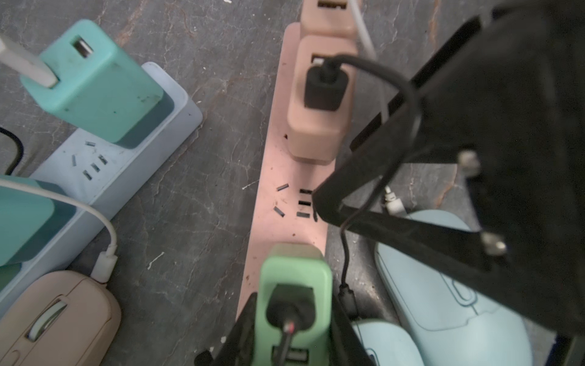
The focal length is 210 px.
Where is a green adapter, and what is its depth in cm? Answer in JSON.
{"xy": [106, 97], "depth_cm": 9.8}
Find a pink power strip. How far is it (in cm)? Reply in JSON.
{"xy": [283, 224], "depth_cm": 11.6}
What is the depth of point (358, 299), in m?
0.138
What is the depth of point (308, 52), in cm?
8.5
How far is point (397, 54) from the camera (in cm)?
16.4
